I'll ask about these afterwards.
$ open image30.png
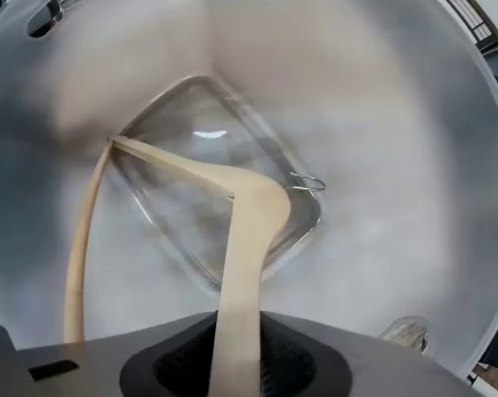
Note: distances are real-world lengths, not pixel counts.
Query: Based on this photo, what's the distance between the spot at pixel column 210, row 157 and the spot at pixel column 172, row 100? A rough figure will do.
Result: I get 116 mm.
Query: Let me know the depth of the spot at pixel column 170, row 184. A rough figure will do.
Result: Maybe 242 mm.
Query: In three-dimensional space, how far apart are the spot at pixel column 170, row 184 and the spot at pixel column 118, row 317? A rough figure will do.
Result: I'd say 258 mm.
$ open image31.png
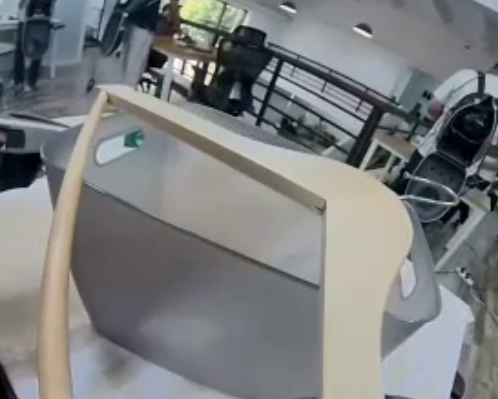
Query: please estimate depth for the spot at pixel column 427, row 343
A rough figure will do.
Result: About 402 mm from the camera.
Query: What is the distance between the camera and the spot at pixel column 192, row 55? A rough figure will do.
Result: About 2745 mm from the camera.
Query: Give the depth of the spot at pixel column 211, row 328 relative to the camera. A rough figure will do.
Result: The camera is 231 mm from the spot at pixel column 211, row 328.
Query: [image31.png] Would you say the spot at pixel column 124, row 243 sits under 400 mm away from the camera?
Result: Yes
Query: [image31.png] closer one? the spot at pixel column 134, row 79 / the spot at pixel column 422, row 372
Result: Going with the spot at pixel column 422, row 372.
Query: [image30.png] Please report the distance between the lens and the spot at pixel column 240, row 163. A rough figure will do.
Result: Around 247 mm.
